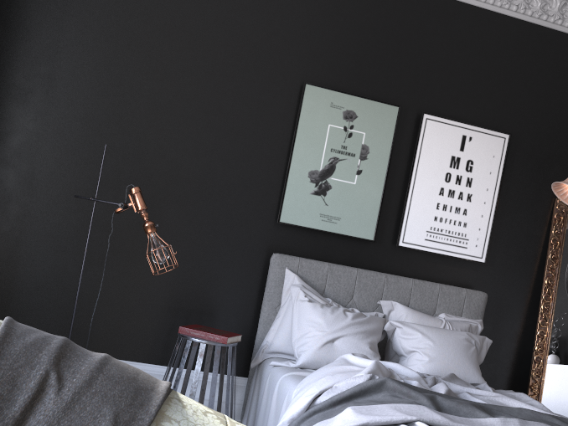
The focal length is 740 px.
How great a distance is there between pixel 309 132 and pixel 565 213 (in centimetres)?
228

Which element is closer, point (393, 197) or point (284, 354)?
point (284, 354)

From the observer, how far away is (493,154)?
5.95 meters

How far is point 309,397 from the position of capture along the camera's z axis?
12.8 ft

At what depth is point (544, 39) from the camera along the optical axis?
610cm

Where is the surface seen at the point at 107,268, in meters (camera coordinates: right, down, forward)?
(-1.26, 0.40, 5.34)

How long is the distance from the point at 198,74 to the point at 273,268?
151 cm

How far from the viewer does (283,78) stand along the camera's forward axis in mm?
5622

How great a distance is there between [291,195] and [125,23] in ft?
5.57

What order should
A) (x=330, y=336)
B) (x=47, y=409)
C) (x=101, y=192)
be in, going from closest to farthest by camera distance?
(x=47, y=409) → (x=330, y=336) → (x=101, y=192)

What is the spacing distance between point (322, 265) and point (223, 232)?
2.57 feet

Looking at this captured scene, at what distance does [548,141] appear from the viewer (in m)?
6.12

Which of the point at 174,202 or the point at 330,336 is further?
the point at 174,202

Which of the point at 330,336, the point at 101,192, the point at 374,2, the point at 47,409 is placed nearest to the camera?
the point at 47,409

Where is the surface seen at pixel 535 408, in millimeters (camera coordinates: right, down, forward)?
(1443, 1117, 4160)

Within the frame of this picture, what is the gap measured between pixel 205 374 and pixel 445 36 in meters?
3.20

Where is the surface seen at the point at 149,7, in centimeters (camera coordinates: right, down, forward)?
(-95, -146, 540)

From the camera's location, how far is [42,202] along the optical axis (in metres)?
5.24

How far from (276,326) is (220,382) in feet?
1.82

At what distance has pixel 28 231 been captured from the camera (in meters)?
5.22

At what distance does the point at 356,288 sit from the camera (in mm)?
5577

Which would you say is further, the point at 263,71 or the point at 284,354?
the point at 263,71

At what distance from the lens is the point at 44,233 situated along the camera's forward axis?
207 inches
